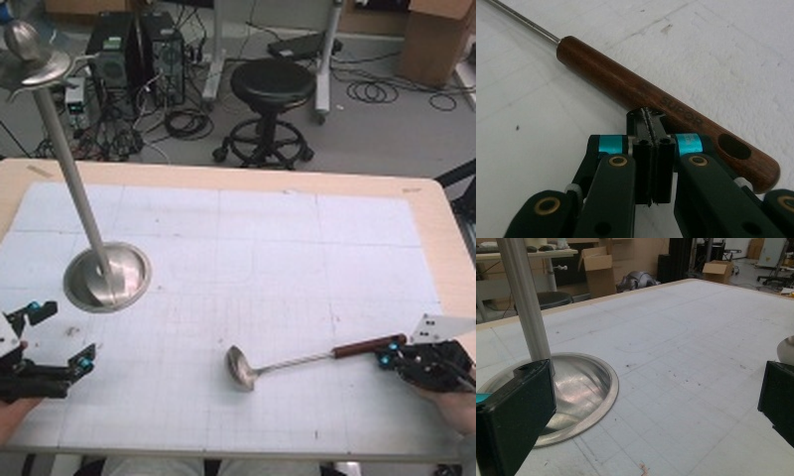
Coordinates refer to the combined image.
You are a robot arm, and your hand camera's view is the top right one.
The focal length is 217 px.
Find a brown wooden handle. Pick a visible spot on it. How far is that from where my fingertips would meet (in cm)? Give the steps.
Where the fingertips would meet: pixel (639, 131), depth ~ 11.2 cm
Brown wooden handle: pixel (620, 82), depth ~ 10.8 cm
Forward = object depth - fingertip depth = 10.8 - 11.2 = -0.4 cm
Right of the fingertips ~ -1.0 cm
Down from the fingertips ~ -2.5 cm
Distance = sqrt(forward**2 + right**2 + down**2) = sqrt((-0.4)**2 + (-1.0)**2 + (-2.5)**2) = 2.7 cm
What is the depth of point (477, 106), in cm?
12.1
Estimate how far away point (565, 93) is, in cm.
12.4
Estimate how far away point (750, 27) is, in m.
0.147
